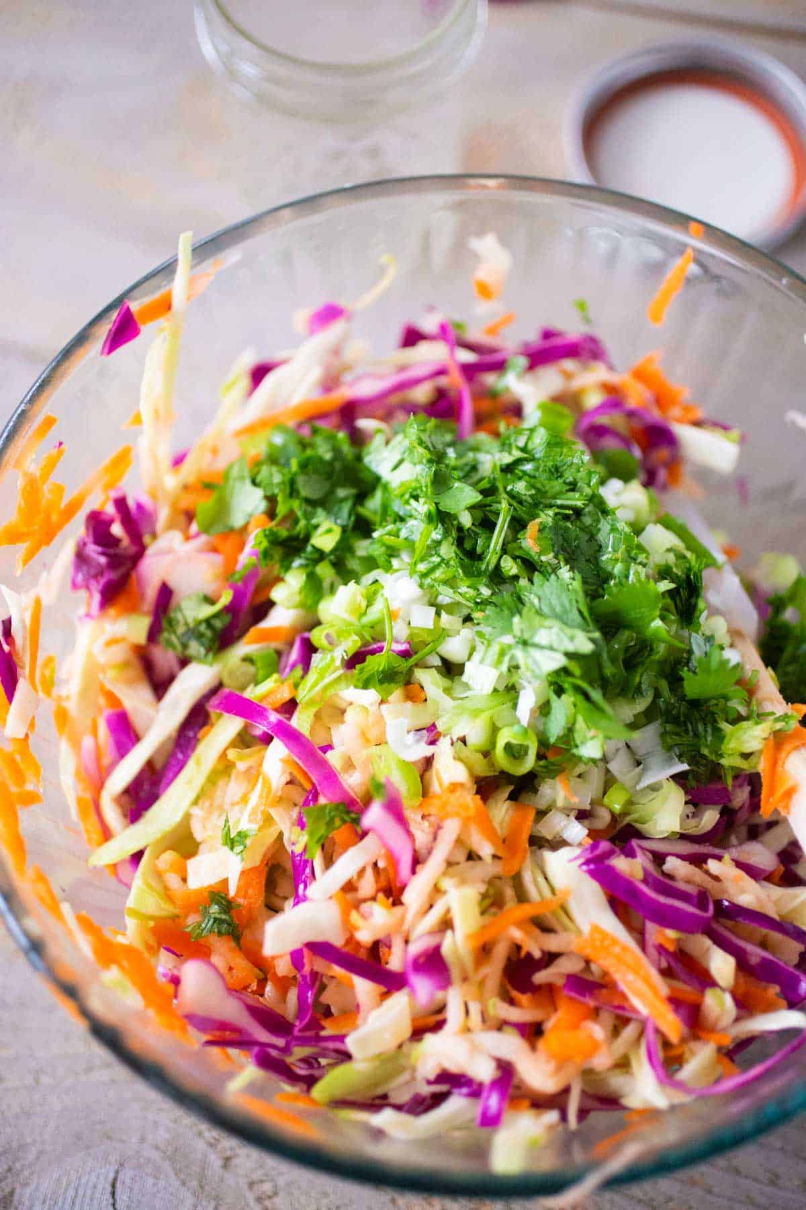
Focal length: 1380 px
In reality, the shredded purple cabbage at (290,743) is 6 mm wide.
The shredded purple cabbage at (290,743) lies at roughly 365 mm from the camera.
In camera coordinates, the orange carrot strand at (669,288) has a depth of 457 mm.
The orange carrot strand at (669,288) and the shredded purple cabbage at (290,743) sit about 207 mm from each other.
